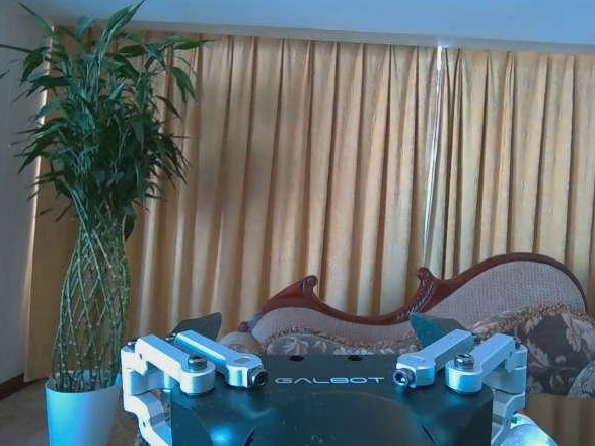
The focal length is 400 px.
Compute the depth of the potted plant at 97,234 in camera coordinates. 1.9 metres.
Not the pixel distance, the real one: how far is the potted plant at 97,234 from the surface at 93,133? 0.5 metres.
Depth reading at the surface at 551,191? 2.5 metres.
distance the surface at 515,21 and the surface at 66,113 2.3 metres.
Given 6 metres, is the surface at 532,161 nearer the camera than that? Yes.
